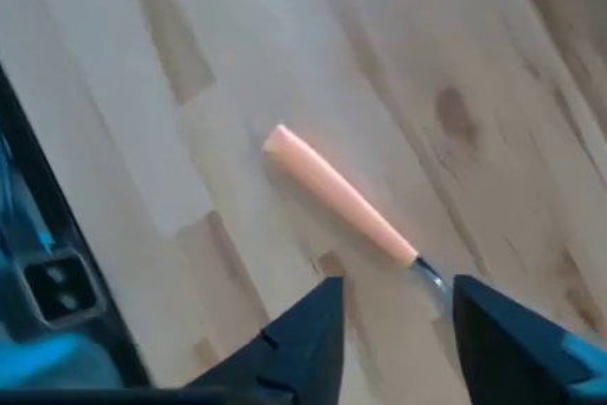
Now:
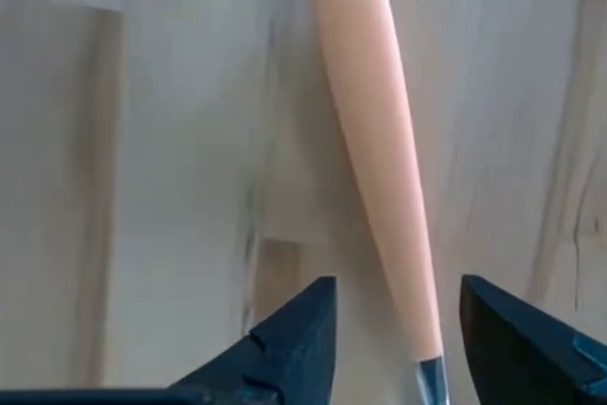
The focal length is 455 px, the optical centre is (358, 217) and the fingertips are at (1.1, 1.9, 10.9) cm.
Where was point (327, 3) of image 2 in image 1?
[276, 155]
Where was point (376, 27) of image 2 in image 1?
[299, 151]
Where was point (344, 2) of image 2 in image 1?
[281, 151]
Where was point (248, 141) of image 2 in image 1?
[285, 223]
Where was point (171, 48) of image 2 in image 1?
[239, 211]
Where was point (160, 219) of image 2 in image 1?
[273, 277]
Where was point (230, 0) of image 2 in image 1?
[247, 180]
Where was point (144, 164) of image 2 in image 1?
[254, 261]
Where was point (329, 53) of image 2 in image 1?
[290, 172]
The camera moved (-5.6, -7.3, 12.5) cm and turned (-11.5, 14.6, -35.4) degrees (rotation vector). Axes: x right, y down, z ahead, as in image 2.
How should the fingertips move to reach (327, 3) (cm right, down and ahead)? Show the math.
Match in image 1: (276, 155)
Lens distortion: small
With the camera's turn undone = (276, 155) rotated by (11.5, -14.6, 35.4) degrees = (236, -24)
Disparity in x = 236 - 327 = -91 px
Pixels from centre = 236 - 358 = -122 px
Depth = (focal length * move right - pixels from centre * move ahead) / disparity = (455 * (-5.6) - (-122) * 12.5) / (-91) = (-2548 - (-1525)) / (-91) = -1023 / (-91) = 11.2 cm
Right of the camera = (x - centre x) * depth / focal length = (327 - 358) * 11.2 / 455 = -0.8 cm
Down from the camera = (y - centre y) * depth / focal length = (3 - 217) * 11.2 / 455 = -5.3 cm
From the fingertips = (right, down, depth) - fingertips = (-0.8, -5.3, 11.2) - (1.1, 1.9, 10.9) = (-1.9, -7.2, 0.3) cm
Would the fingertips close on that exact spot? no
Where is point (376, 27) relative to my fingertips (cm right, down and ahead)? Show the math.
Match in image 1: (299, 151)
Lens distortion: small
With the camera's turn undone = (299, 151) rotated by (11.5, -14.6, 35.4) degrees = (261, -10)
Disparity in x = 261 - 376 = -115 px
Pixels from centre = 261 - 358 = -97 px
Depth = (focal length * move right - pixels from centre * move ahead) / disparity = (455 * (-5.6) - (-97) * 12.5) / (-115) = (-2548 - (-1212.5)) / (-115) = -1335.5 / (-115) = 11.6 cm
Right of the camera = (x - centre x) * depth / focal length = (376 - 358) * 11.6 / 455 = 0.5 cm
Down from the camera = (y - centre y) * depth / focal length = (27 - 217) * 11.6 / 455 = -4.8 cm
From the fingertips = (right, down, depth) - fingertips = (0.5, -4.8, 11.6) - (1.1, 1.9, 10.9) = (-0.6, -6.7, 0.7) cm
Would the fingertips close on that exact spot? no
